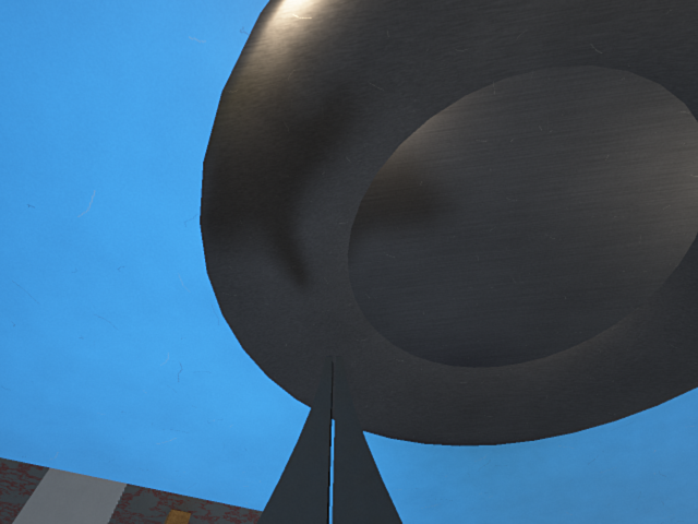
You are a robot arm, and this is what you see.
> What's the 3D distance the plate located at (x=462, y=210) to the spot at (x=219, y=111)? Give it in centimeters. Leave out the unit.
7.8
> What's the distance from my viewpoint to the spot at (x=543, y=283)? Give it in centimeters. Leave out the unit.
13.0
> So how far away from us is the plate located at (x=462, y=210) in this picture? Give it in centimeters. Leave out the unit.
11.2
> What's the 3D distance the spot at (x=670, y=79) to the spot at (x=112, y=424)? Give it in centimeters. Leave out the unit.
28.1
